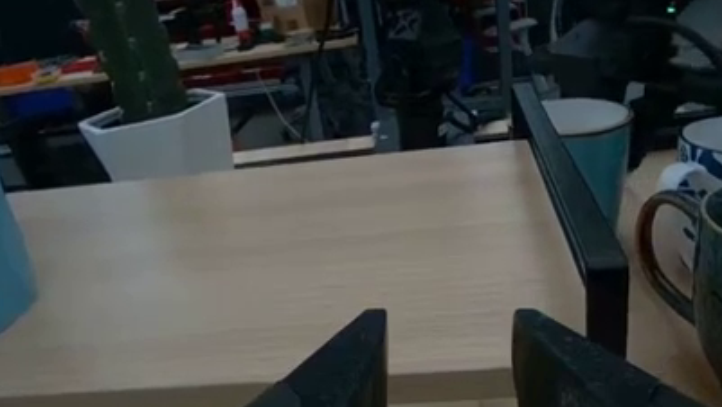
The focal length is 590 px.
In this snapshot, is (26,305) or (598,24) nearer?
(26,305)

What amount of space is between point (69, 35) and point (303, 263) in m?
4.050

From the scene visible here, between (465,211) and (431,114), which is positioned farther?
(431,114)

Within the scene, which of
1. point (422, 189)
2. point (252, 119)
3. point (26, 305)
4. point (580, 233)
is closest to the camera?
point (580, 233)

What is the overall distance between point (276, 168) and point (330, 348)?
26.9 cm

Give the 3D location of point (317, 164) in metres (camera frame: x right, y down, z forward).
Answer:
(-0.024, -0.022, 0.345)

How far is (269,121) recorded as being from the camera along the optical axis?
3678 mm

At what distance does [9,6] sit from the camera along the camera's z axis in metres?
3.806

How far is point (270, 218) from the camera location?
282 millimetres

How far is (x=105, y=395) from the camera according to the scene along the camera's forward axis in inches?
7.23

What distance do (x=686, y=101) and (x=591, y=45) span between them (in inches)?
3.38

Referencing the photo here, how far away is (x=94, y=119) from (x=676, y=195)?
20.81 inches

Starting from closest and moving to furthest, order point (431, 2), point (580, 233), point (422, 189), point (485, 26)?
point (580, 233) < point (422, 189) < point (431, 2) < point (485, 26)

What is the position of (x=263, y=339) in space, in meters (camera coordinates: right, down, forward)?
(-0.032, 0.045, 0.194)

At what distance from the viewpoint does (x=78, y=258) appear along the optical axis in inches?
10.74

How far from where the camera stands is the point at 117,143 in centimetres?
54.7

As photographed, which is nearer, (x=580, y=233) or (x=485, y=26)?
(x=580, y=233)

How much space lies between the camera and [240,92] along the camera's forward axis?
351.2 cm

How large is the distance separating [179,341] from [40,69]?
10.494 feet

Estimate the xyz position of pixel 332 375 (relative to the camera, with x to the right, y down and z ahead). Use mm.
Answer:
(-4, 23, 76)

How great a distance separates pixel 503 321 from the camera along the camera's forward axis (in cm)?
18.1

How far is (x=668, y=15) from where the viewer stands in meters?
0.434

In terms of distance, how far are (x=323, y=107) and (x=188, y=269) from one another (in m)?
3.114
